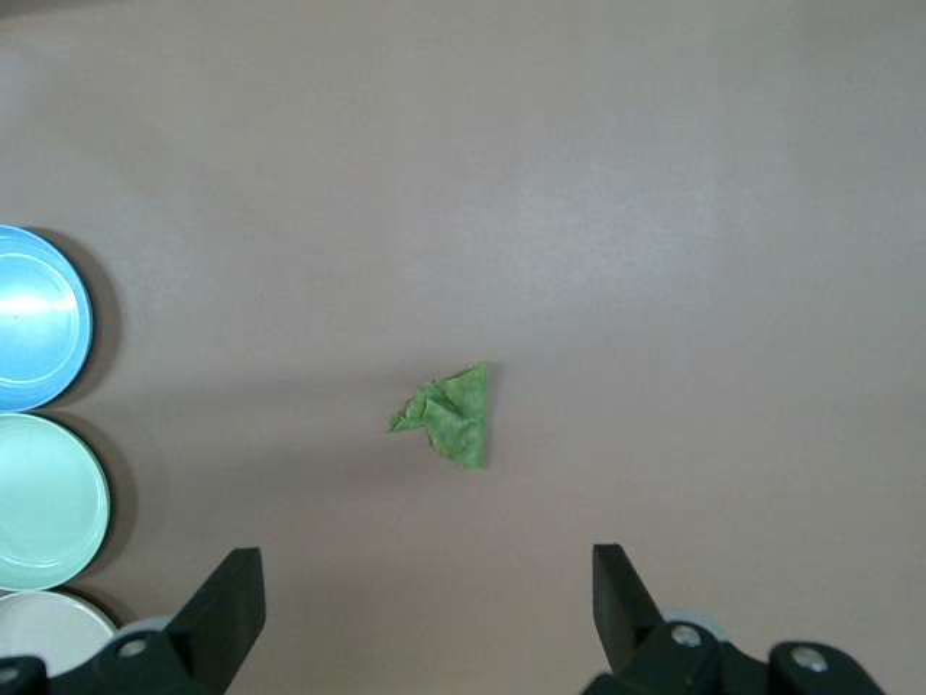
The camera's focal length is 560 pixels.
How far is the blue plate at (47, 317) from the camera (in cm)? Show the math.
Physical size ≈ 16.9 cm
Opposite edges: (46, 242), (46, 403)
Size in the image = 403 − 242 = 161 px
Depth = focal length × physical size ÷ size in the image = 560 × 16.9 ÷ 161 = 58.8 cm
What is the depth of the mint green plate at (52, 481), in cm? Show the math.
Physical size ≈ 17.5 cm
Opposite edges: (54, 424), (54, 585)
Size in the image = 585 − 424 = 161 px
Depth = focal length × physical size ÷ size in the image = 560 × 17.5 ÷ 161 = 60.9 cm
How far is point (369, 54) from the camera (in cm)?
56.1
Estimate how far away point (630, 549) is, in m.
0.59
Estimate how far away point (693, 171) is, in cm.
55.6
